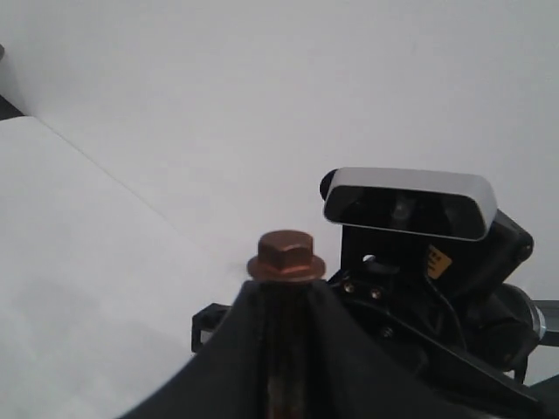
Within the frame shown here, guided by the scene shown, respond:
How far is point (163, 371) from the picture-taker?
1.619ft

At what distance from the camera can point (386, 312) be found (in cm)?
19.0

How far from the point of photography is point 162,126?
699mm

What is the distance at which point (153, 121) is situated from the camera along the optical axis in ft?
2.293

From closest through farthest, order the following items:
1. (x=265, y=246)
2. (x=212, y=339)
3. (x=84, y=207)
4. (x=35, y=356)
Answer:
1. (x=212, y=339)
2. (x=265, y=246)
3. (x=35, y=356)
4. (x=84, y=207)

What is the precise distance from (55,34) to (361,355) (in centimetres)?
75.0

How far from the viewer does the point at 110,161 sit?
0.726m

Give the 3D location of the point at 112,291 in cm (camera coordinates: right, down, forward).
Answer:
(-20.5, 12.4, 53.2)

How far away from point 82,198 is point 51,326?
9.24 inches

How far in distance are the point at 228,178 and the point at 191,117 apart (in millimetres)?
114

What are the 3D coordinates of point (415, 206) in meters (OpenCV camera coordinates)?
(0.060, 0.007, 0.192)

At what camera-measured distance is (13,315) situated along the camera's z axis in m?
0.423

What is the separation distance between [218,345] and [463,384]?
140 millimetres

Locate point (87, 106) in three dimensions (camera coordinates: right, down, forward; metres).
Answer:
(-0.311, -0.137, 0.702)

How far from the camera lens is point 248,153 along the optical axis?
0.696 m

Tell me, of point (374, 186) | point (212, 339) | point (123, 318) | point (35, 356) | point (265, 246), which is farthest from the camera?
point (123, 318)

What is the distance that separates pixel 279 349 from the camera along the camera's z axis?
107 millimetres

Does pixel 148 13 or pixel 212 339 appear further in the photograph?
pixel 148 13

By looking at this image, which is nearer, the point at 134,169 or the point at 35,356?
the point at 35,356

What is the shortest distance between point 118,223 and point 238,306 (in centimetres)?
59.3

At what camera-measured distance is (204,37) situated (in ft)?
2.143

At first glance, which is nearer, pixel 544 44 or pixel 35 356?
pixel 35 356

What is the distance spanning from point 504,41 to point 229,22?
39.0 centimetres
